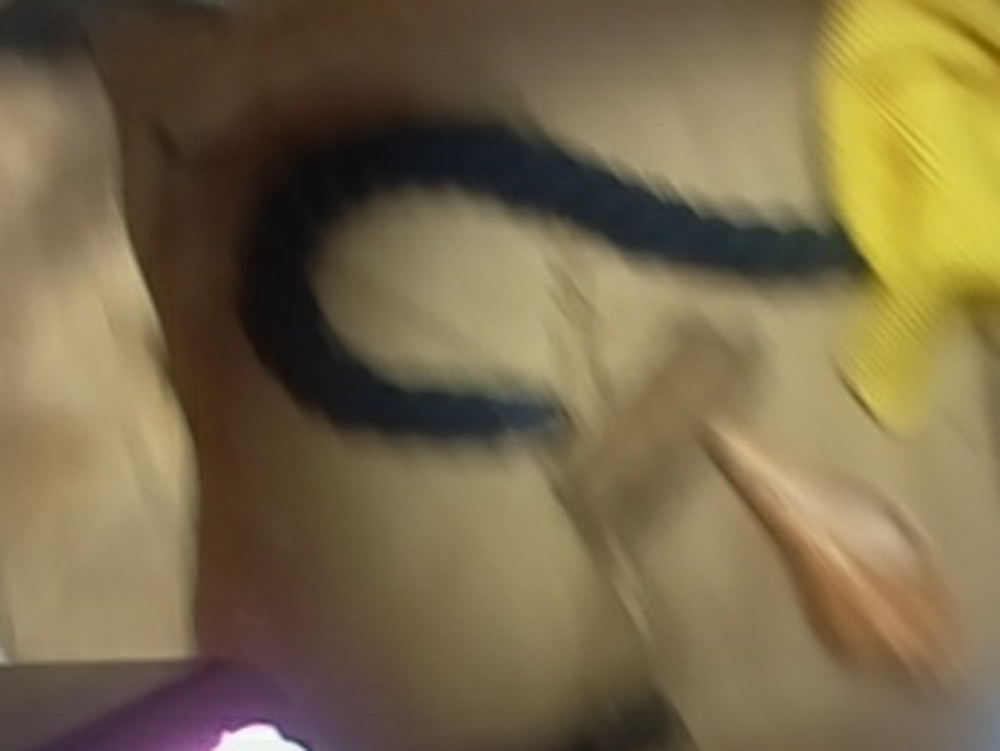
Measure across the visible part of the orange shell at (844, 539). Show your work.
Physical size ≈ 2.9 cm
Edge pixels: (789, 573), (895, 508)
Size in pixels = √((895 − 789)² + (573 − 508)²) = 124 px
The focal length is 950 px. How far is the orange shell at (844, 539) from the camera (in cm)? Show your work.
Depth = focal length × physical size / size in pixels = 950 × 2.9 / 124 = 22.2 cm
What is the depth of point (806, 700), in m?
0.224
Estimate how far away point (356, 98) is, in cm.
22.4
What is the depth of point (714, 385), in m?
0.226
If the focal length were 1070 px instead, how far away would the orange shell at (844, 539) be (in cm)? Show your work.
Depth = focal length × physical size / size in pixels = 1070 × 2.9 / 124 = 25.0 cm
